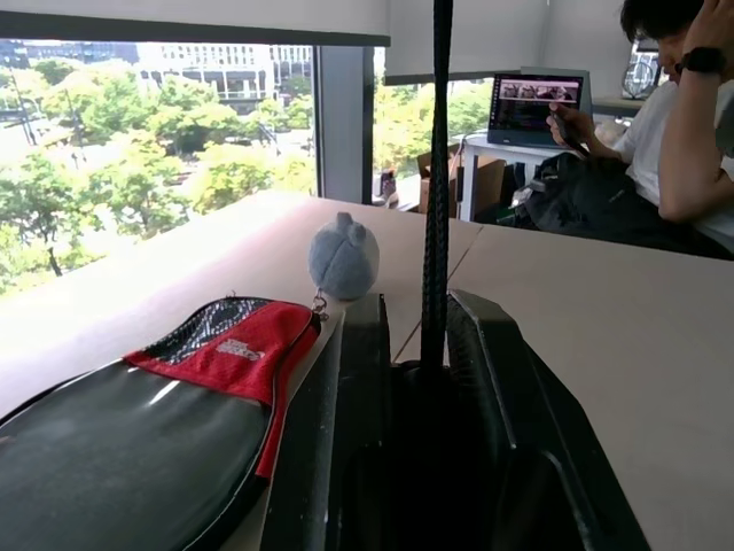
Query: What distance separates pixel (570, 414) from the camera?
Result: approx. 0.062 meters
Query: What distance separates pixel (163, 493) from the camera?
Result: approx. 0.231 meters
Query: What distance separates pixel (252, 414) from the camera?
Result: approx. 0.279 meters
Query: What distance separates pixel (231, 317) from the camera?
Result: approx. 0.366 meters
